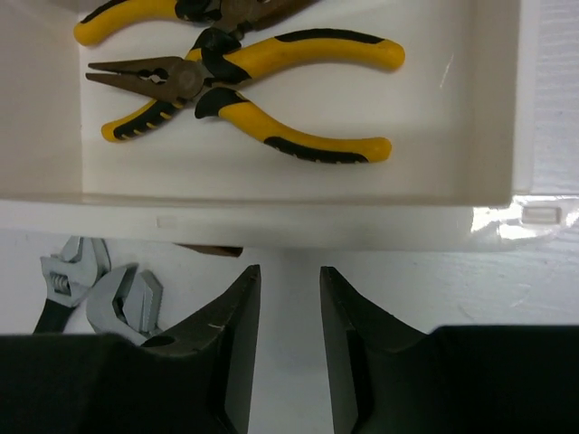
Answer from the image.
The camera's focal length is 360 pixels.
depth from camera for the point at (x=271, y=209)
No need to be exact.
The point at (x=271, y=209) sits about 124 millimeters away.

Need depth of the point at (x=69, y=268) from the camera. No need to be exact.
Its depth is about 235 millimeters.

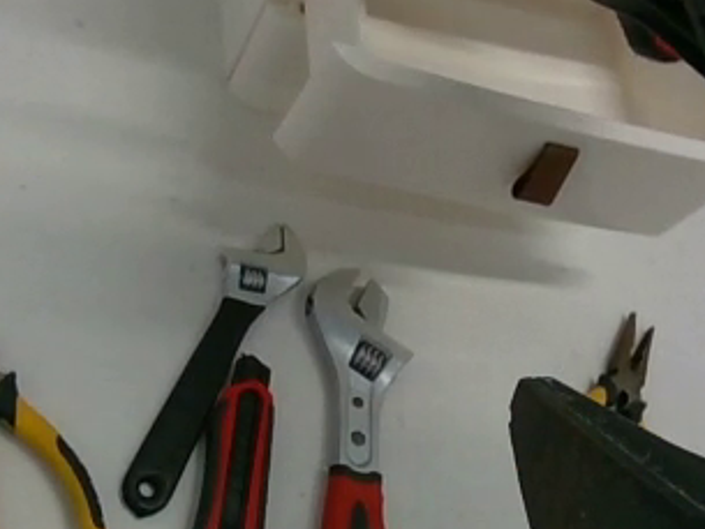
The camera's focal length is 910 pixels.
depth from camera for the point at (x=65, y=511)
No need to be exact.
The point at (x=65, y=511) sits about 399 millimeters away.

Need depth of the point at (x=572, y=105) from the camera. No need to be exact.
Its depth is about 585 millimeters.

